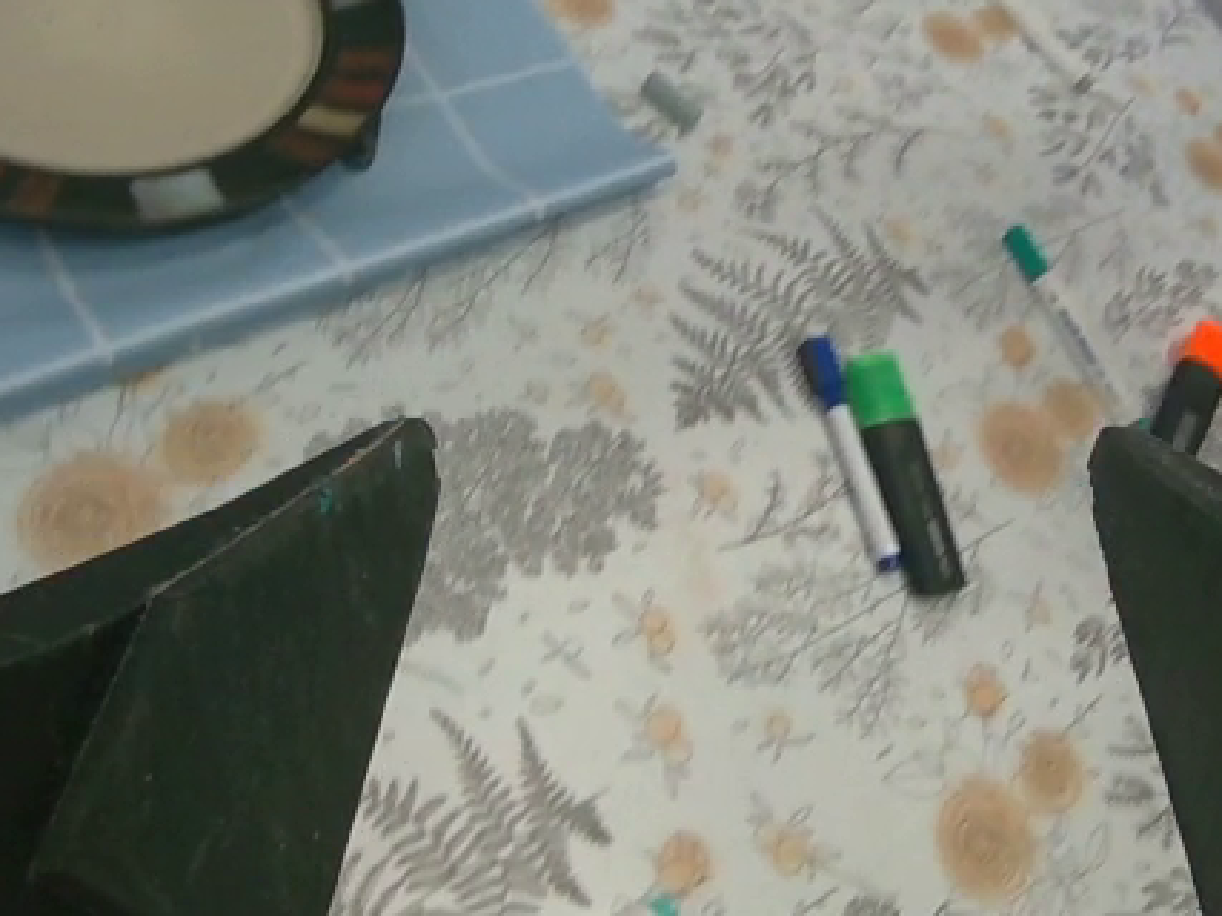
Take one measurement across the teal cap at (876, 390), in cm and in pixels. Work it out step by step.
Physical span ≈ 3.0 cm
Endpoints: (865, 356), (887, 421)
Span in the image = √((887 - 865)² + (421 - 356)²) = 69 px
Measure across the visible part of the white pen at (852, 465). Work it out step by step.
Physical span ≈ 10.2 cm
Endpoints: (811, 340), (888, 571)
Span in the image = √((888 - 811)² + (571 - 340)²) = 243 px
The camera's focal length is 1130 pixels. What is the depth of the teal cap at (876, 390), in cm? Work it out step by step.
Depth = focal length × physical span / span in the image = 1130 × 3.0 / 69 = 49.1 cm
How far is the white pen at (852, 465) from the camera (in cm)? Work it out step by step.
Depth = focal length × physical span / span in the image = 1130 × 10.2 / 243 = 47.4 cm
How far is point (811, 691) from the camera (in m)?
0.414
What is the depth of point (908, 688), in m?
0.430
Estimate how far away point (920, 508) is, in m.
0.458
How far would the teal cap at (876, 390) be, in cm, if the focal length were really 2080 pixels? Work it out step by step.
Depth = focal length × physical span / span in the image = 2080 × 3.0 / 69 = 90.4 cm
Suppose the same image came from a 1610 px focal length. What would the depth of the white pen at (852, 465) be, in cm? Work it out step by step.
Depth = focal length × physical span / span in the image = 1610 × 10.2 / 243 = 67.6 cm
